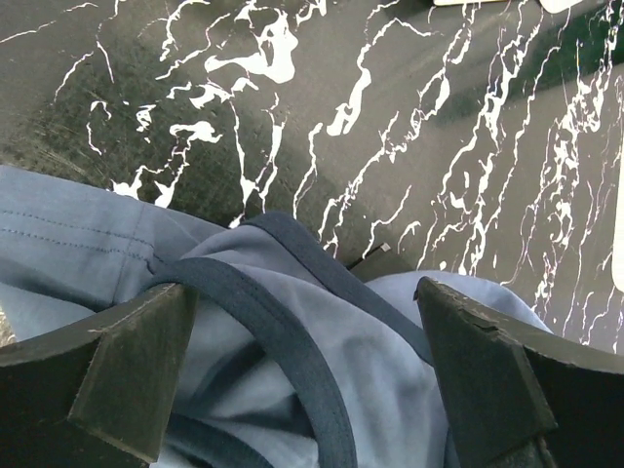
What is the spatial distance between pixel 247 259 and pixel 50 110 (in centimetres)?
10.0

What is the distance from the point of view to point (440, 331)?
0.108m

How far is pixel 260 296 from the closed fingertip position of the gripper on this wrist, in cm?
1.9

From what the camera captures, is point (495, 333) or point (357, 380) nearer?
point (495, 333)

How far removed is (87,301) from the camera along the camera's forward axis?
0.144m

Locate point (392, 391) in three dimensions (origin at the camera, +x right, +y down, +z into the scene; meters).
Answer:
(0.034, 0.067, 0.165)

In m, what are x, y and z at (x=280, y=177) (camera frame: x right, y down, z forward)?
(-0.018, -0.032, 0.204)

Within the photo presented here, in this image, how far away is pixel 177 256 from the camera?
15.8 cm

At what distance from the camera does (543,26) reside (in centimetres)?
34.0

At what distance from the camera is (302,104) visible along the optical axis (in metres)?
0.212

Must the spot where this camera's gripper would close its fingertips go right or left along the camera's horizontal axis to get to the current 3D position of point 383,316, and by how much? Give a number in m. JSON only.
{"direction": "right", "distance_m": 0.034}

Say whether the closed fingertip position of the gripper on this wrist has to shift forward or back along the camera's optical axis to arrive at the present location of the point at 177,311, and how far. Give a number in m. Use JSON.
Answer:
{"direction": "back", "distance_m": 0.030}

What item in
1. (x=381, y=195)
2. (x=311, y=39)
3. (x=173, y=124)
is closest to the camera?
(x=173, y=124)

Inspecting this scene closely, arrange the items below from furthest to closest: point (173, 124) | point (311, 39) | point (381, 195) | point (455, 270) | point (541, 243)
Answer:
point (541, 243)
point (455, 270)
point (381, 195)
point (311, 39)
point (173, 124)

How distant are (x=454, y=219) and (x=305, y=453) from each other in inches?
7.35

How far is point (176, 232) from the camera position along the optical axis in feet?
0.530

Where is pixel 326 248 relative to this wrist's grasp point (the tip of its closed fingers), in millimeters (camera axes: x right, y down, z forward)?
(9, -13, 68)

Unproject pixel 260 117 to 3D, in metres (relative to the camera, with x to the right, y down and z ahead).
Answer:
(-0.028, -0.063, 0.199)

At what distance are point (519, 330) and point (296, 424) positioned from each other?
11.2 centimetres

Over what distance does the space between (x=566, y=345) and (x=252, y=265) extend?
0.371ft

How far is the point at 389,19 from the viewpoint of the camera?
24.6cm

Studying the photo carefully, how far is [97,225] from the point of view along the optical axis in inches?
5.80

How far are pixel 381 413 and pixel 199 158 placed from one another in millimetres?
143

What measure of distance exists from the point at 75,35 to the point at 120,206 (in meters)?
0.075

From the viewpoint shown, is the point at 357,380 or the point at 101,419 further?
the point at 357,380

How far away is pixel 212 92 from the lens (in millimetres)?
186

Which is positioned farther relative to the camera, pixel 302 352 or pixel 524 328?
pixel 302 352
